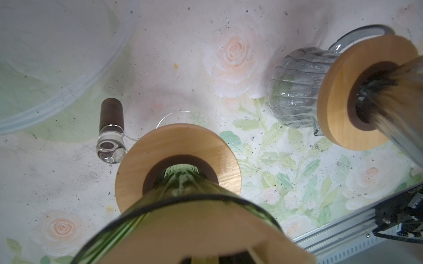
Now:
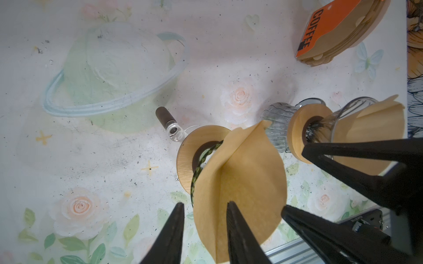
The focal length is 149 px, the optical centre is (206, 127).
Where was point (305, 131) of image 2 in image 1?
[354, 95]
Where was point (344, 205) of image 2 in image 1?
[400, 176]
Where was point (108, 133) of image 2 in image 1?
[60, 144]
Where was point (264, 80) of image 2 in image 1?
[272, 15]
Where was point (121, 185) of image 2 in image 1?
[100, 200]
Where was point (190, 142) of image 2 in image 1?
[129, 166]
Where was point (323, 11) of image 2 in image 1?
out of view
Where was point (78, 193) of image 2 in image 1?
[54, 215]
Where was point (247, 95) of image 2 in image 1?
[246, 48]
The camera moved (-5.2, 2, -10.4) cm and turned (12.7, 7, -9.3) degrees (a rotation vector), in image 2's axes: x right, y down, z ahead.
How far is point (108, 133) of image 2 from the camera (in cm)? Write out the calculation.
Same point in image 1: (60, 144)
Lens distortion: small
Without the rotation = (60, 144) rotated by (-12.7, -7, 9.3) degrees = (9, 153)
Shift in x = 9 − 108 = -99 px
Pixels from centre = 9 − 206 = -197 px
Depth = (focal length × move right − pixels from centre × move ahead) ÷ shift = (149 × (-5.2) − (-197) × (-10.4)) ÷ (-99) = (-774.8 − 2048.8) ÷ (-99) = -2823.6 ÷ (-99) = 28.5 cm
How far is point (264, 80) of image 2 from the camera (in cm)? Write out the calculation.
Same point in image 1: (272, 15)
Lens distortion: small, but non-square pixels can throw off triangulation
Estimated depth ≈ 35.1 cm
